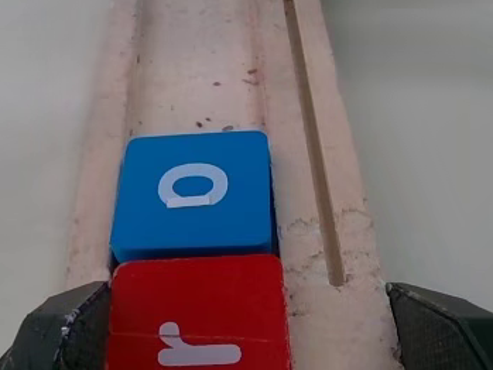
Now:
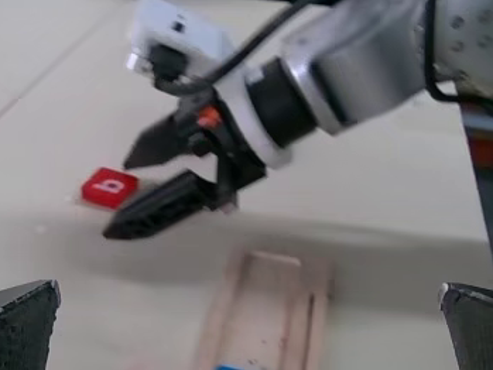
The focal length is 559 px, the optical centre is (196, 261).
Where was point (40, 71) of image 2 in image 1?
out of view
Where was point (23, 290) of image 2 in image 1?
on the gripper
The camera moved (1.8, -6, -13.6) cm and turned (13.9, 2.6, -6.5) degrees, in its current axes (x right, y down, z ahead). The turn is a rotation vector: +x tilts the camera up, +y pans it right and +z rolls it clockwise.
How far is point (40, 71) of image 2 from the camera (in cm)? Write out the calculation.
Match in image 1: out of view, so can't triangulate
Depth by eye: about 50.2 cm
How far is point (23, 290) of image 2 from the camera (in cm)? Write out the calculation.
Match in image 1: it moves with the camera, so can't triangulate
Depth by eye: about 8.8 cm
